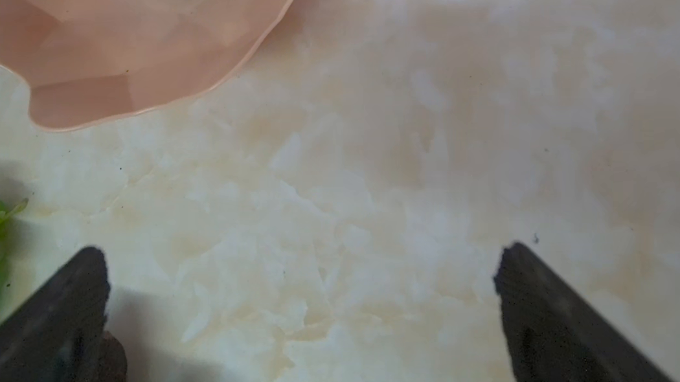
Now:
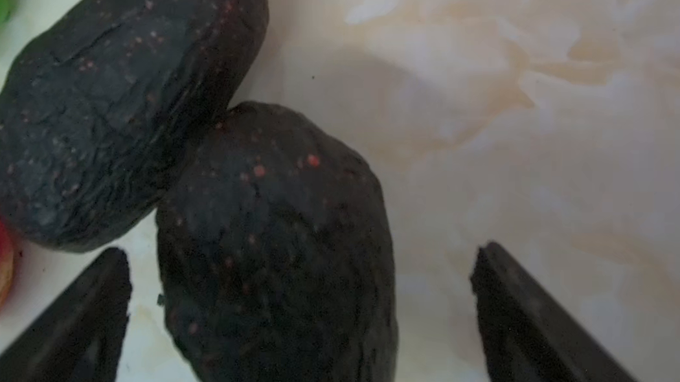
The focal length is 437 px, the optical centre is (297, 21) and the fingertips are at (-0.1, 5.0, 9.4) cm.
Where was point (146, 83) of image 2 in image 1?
out of view
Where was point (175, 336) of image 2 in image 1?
out of view
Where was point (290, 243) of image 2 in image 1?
out of view
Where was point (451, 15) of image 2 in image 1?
[238, 317]
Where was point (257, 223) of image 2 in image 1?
out of view
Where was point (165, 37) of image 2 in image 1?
out of view
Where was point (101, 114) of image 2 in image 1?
out of view
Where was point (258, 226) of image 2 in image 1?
out of view
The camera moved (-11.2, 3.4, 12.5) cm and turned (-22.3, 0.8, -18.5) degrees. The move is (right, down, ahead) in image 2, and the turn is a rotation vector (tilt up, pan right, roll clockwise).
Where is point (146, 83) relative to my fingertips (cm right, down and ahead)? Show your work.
Match in image 1: out of view, so can't triangulate
Depth by eye ≈ 10.3 cm
Right of the camera = (x − centre x) × depth / focal length = (146 − 297) × 10.3 / 437 = -3.6 cm
Down from the camera = (y − centre y) × depth / focal length = (83 − 21) × 10.3 / 437 = 1.5 cm
From the fingertips = (right, down, depth) − fingertips = (-3.6, 1.5, 10.3) − (-0.1, 5.0, 9.4) = (-3.5, -3.5, 0.9) cm
Would the fingertips close on that exact spot? no
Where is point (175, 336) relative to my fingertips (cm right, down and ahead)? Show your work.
Match in image 1: out of view, so can't triangulate
Depth by eye ≈ 9.3 cm
Right of the camera ≈ -2.6 cm
Down from the camera ≈ 6.3 cm
From the fingertips = (right, down, depth) − fingertips = (-2.6, 6.3, 9.3) − (-0.1, 5.0, 9.4) = (-2.5, 1.3, -0.1) cm
Would the fingertips close on that exact spot? maybe
